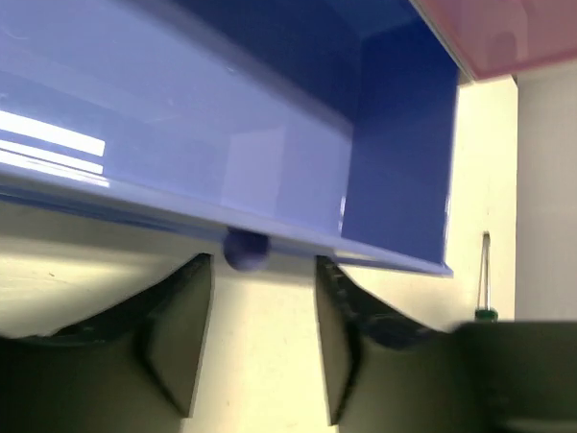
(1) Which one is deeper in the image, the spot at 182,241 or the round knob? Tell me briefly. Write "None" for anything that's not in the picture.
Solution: It's the spot at 182,241.
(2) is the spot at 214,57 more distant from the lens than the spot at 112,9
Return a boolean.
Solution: True
